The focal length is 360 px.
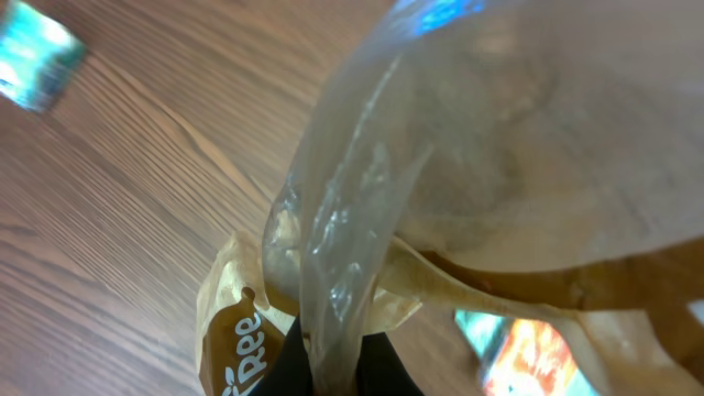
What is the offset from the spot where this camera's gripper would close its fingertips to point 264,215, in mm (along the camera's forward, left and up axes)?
(228, 76, 18)

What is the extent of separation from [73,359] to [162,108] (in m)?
0.243

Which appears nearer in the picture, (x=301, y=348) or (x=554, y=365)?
(x=301, y=348)

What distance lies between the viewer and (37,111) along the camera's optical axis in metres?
0.325

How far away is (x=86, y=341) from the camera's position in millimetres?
323

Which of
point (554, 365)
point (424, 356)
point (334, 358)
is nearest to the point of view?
point (334, 358)

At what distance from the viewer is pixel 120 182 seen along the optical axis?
0.324 m

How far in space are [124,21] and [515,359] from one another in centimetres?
44.8

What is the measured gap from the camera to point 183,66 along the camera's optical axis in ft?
1.064

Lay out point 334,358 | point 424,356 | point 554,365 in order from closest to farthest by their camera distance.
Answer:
point 334,358 → point 554,365 → point 424,356

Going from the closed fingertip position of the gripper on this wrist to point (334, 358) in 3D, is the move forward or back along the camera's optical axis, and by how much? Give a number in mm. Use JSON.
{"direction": "back", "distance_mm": 26}

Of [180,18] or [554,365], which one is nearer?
[554,365]

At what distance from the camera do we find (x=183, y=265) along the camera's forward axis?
323mm

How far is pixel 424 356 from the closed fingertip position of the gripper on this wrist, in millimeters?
261

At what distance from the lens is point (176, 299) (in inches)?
12.72

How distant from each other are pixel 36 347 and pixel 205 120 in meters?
0.258

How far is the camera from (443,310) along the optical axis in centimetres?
32.2

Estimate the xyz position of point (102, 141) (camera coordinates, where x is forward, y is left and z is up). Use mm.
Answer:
(324, 226, 50)

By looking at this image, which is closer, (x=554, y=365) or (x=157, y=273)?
(x=554, y=365)

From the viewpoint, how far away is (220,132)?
1.062 ft

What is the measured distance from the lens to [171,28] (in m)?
0.324

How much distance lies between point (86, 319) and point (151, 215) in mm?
113

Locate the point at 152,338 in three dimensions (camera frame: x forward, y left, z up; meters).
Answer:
(0.323, 0.179, -0.129)

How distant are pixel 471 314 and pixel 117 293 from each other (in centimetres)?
32.2

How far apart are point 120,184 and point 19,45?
0.434 feet

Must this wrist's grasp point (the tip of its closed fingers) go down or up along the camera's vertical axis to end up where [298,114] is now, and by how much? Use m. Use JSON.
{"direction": "up", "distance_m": 0.108}

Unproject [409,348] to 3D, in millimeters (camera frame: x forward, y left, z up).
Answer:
(321, -55, -137)
